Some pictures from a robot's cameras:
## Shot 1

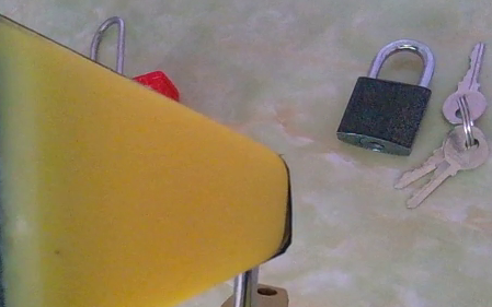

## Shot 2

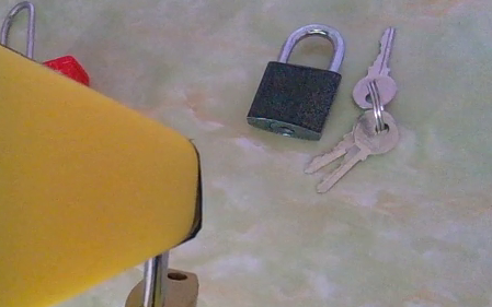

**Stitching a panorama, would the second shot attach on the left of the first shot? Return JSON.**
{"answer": "no"}

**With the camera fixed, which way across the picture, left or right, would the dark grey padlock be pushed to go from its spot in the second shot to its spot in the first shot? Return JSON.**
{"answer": "right"}

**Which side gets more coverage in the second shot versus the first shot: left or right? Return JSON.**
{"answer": "right"}

